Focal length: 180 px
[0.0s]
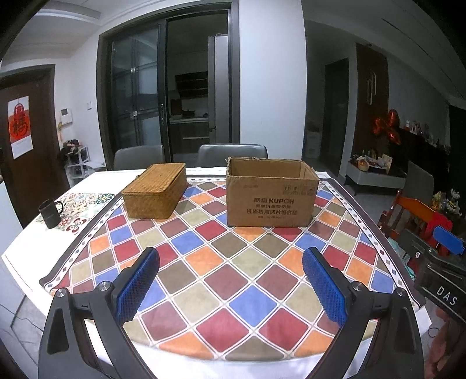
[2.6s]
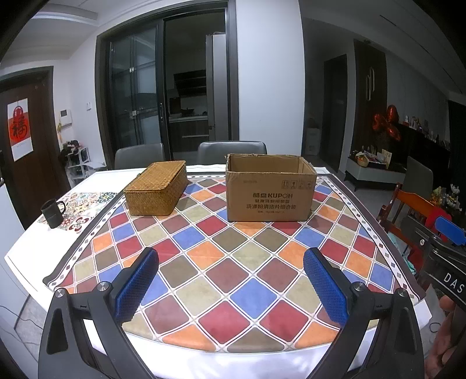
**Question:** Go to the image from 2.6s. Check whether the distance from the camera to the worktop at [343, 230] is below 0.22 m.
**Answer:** No.

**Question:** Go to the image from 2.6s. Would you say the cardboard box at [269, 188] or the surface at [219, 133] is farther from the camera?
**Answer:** surface at [219, 133]

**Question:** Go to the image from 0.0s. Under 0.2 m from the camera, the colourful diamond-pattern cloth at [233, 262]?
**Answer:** No.

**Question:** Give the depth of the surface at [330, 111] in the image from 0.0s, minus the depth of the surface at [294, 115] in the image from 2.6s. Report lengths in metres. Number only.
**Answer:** 1.39

